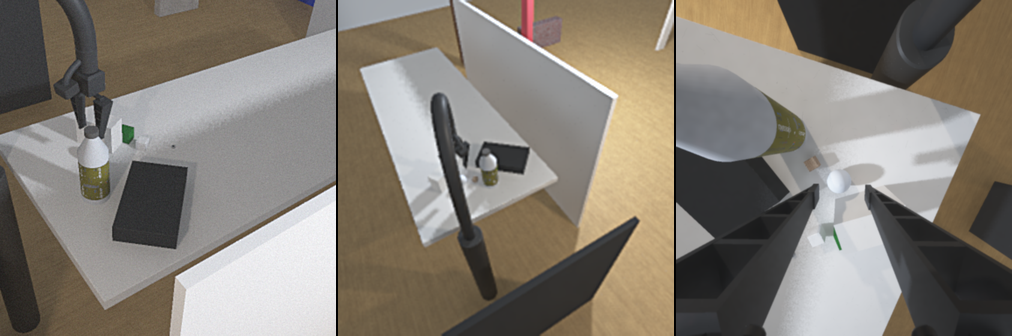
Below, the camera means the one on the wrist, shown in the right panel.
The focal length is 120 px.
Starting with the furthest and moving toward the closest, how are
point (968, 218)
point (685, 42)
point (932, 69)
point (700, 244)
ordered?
point (968, 218) > point (932, 69) > point (700, 244) > point (685, 42)

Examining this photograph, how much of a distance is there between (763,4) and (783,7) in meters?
0.356

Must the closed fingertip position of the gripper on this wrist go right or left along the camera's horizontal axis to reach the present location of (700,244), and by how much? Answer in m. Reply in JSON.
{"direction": "left", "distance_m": 0.299}

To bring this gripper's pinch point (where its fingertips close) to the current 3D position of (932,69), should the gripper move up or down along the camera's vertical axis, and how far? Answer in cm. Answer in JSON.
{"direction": "up", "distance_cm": 64.8}

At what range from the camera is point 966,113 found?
0.219 m

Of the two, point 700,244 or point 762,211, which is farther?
point 700,244

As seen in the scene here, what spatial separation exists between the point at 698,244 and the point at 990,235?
1561 mm

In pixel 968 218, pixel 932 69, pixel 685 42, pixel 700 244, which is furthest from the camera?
pixel 968 218

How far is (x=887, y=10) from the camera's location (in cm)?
39.4

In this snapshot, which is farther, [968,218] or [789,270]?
[968,218]

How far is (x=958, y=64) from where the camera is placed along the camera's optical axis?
74.3 centimetres

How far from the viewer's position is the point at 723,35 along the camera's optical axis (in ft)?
0.585

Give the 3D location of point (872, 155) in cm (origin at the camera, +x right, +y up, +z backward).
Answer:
(5.4, 2.4, -22.6)

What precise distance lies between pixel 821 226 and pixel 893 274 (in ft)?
0.719

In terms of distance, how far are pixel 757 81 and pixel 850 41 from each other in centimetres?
59.2

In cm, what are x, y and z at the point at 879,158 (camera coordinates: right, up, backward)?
(6.8, 1.9, -22.8)

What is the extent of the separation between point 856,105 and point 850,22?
0.527 m

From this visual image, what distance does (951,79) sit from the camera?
758mm

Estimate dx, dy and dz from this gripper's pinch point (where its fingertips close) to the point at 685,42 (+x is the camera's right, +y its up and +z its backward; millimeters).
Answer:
(-237, 220, -34)

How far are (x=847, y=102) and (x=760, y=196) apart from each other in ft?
0.704

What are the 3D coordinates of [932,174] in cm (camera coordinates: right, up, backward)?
(18.1, -1.3, -24.0)

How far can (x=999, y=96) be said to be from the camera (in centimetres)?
79.4

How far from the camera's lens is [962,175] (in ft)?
2.947

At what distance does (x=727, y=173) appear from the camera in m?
0.179

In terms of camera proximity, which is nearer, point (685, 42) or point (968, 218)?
point (685, 42)

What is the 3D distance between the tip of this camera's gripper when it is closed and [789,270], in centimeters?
27.2

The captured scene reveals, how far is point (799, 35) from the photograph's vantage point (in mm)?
586
